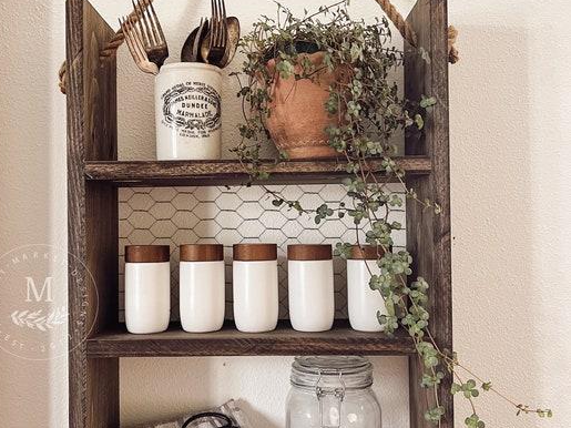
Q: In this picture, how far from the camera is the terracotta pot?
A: ~0.995 m
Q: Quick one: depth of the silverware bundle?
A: ~1.057 m
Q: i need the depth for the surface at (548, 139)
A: ~1.128 m
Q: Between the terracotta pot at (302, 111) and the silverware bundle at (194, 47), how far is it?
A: ~0.158 m
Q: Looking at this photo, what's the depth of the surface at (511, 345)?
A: ~1.121 m
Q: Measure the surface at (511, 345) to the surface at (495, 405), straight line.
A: ~0.076 m
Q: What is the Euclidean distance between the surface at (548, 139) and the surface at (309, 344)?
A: ~0.411 m
